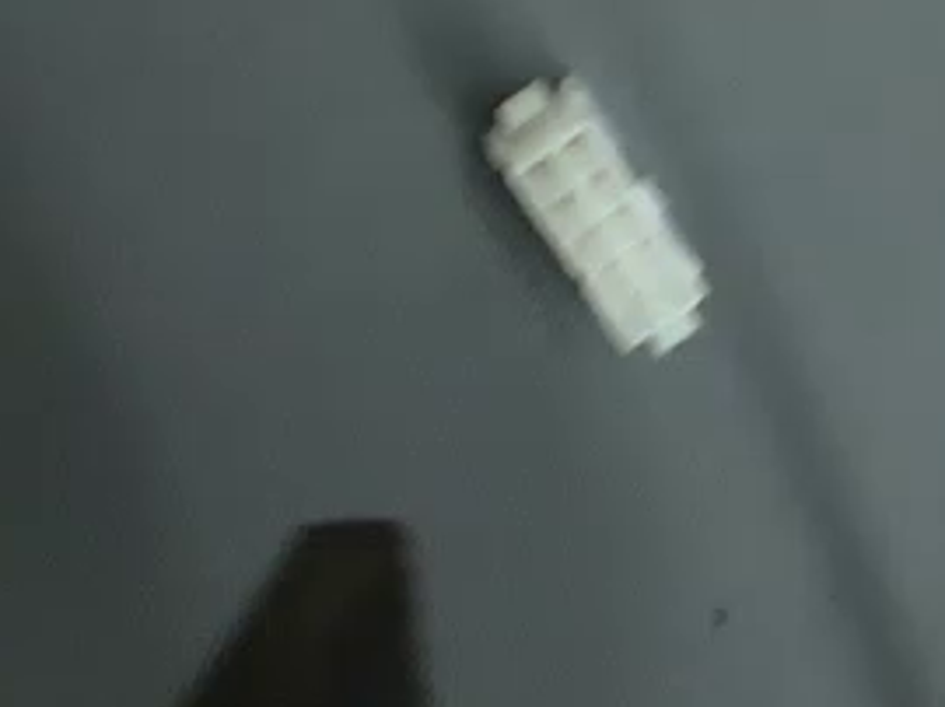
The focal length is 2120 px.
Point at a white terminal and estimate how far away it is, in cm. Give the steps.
Position in the image: (593, 215)
Endpoints: (514, 91), (683, 340)
Span in pixels = √((683 - 514)² + (340 - 91)²) = 301 px
Actual span ≈ 3.2 cm
Depth = focal length × actual span / span in pixels = 2120 × 3.2 / 301 = 22.5 cm
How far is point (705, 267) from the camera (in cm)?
23.8
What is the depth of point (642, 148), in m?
0.235
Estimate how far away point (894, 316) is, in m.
0.242
